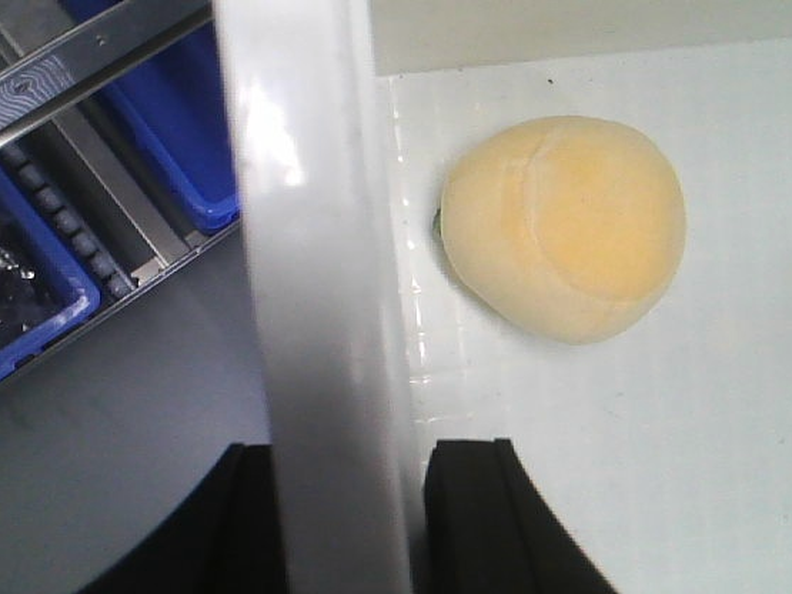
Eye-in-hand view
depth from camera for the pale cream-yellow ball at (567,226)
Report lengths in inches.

9.7 in

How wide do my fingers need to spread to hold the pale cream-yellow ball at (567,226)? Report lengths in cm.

9.5 cm

